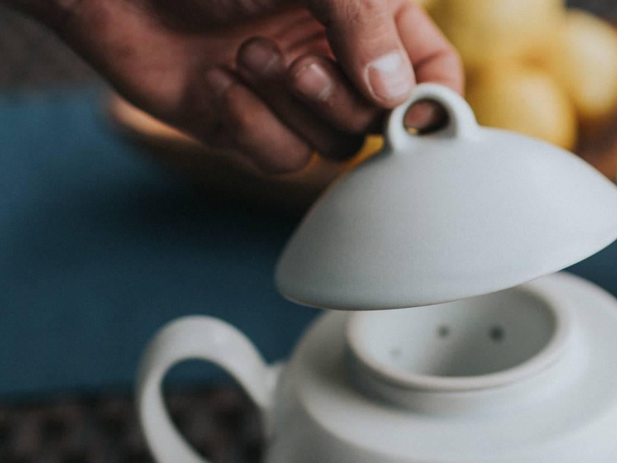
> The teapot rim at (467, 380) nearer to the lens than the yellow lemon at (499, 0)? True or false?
true
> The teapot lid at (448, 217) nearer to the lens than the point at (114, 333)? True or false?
true
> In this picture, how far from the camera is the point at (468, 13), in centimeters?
71.8 cm
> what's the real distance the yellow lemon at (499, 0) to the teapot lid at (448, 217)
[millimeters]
286 mm
